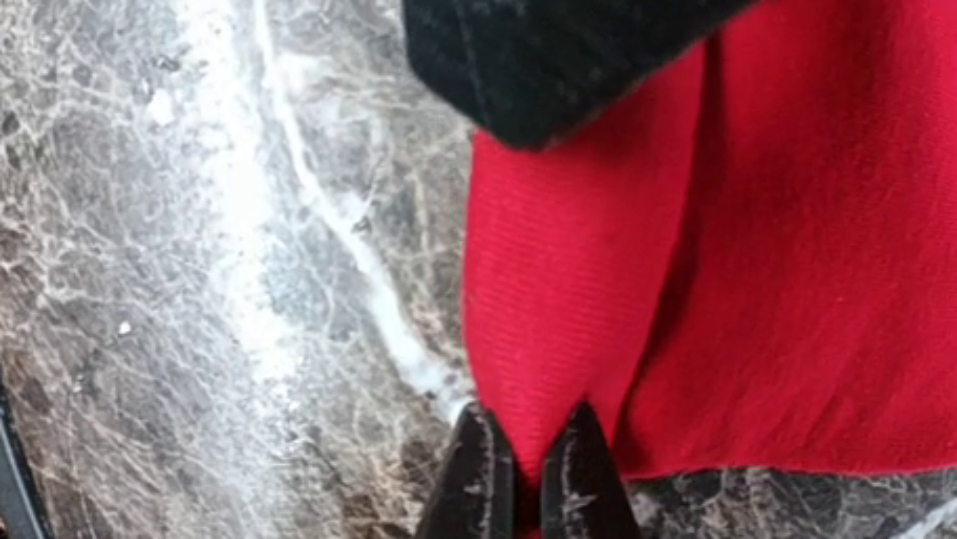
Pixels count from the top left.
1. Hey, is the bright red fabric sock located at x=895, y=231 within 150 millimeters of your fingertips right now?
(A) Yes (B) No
(A) Yes
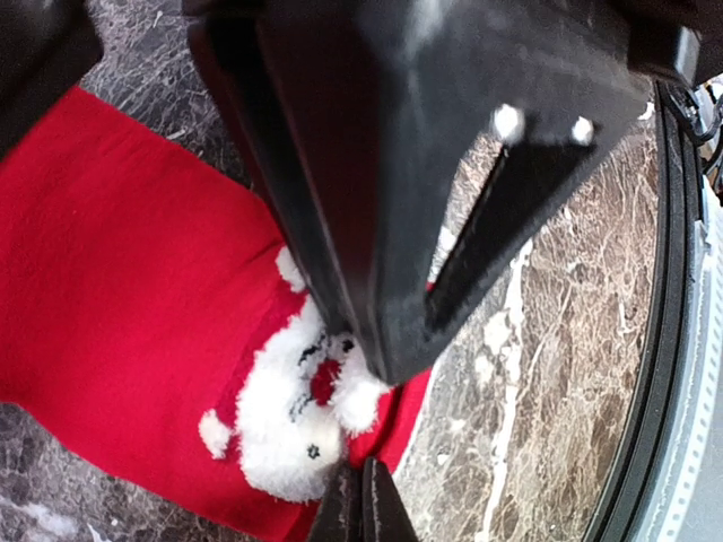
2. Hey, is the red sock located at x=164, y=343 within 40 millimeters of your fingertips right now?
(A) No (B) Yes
(A) No
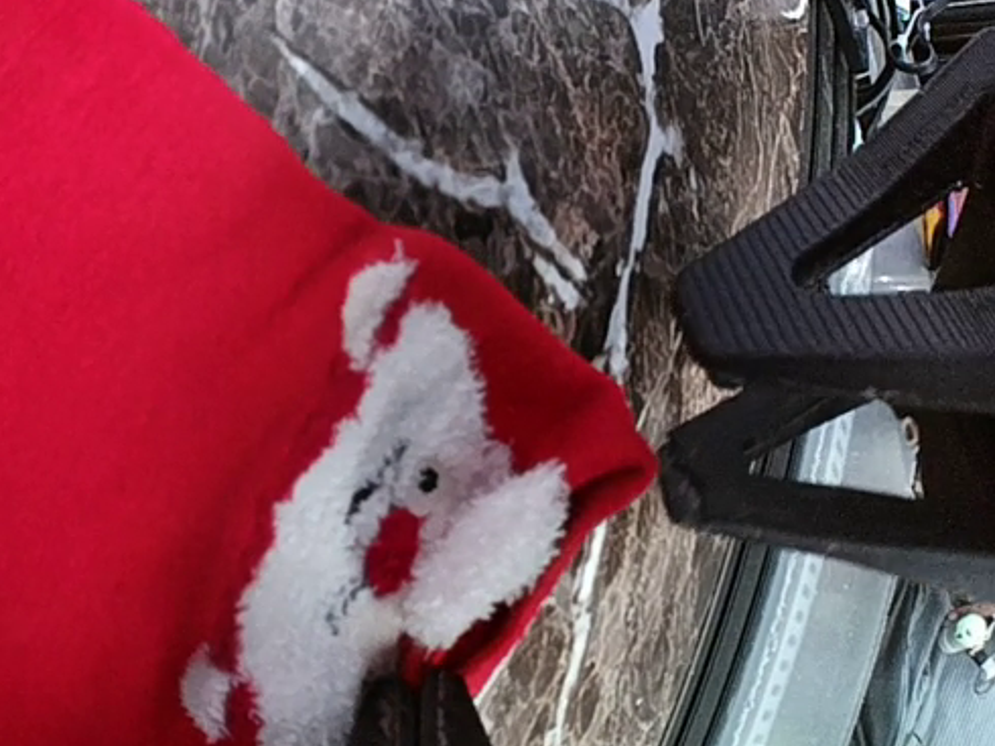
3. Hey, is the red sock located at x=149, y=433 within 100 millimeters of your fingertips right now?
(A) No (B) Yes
(B) Yes
